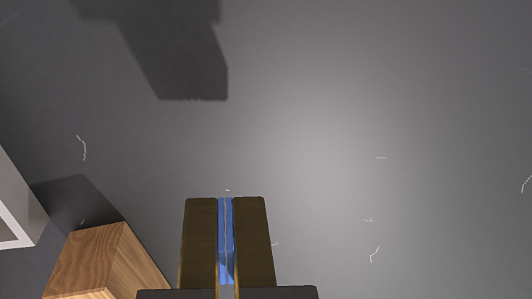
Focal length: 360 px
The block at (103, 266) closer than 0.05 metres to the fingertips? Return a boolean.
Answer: False
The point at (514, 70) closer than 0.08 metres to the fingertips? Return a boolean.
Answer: False
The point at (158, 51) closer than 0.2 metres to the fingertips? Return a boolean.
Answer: True
